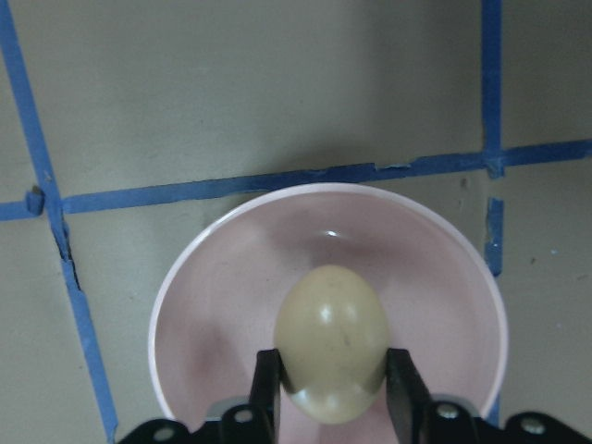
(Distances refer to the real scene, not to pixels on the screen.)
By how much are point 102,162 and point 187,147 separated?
46 millimetres

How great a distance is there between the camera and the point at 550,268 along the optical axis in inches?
9.47

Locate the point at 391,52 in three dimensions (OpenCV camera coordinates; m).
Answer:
(0.045, -0.083, 0.211)

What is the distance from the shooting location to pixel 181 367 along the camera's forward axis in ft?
0.64

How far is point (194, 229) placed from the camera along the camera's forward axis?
235mm

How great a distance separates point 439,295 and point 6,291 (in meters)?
0.24

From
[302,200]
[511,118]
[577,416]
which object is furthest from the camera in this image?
[577,416]

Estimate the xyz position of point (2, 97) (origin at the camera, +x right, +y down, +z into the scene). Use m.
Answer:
(-0.151, -0.063, 0.216)

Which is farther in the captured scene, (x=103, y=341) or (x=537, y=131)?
(x=103, y=341)

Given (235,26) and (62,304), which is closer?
(235,26)

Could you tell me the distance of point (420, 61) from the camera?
21.2 cm

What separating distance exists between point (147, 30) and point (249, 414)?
0.18 metres

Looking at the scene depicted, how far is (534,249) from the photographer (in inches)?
9.35

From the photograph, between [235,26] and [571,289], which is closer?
[235,26]

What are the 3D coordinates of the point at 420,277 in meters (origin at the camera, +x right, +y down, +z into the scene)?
(0.061, 0.029, 0.216)

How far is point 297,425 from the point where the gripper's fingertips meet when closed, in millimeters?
83

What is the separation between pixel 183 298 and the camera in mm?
193

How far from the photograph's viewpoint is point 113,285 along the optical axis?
0.797ft

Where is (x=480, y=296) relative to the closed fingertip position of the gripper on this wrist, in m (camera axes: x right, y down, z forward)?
(0.065, -0.026, 0.021)

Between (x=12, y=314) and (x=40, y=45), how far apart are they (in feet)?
0.49

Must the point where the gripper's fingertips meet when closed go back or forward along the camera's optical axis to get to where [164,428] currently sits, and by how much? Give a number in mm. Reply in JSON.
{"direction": "back", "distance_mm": 56}

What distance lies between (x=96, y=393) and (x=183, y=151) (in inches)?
6.31

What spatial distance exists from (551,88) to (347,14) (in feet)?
0.36

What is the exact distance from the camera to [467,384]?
7.64 inches

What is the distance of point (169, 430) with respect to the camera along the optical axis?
104mm

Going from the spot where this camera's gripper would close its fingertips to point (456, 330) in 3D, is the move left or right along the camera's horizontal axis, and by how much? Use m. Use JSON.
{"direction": "right", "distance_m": 0.062}

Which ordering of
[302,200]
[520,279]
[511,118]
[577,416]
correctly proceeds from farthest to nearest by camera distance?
[577,416] → [520,279] → [511,118] → [302,200]
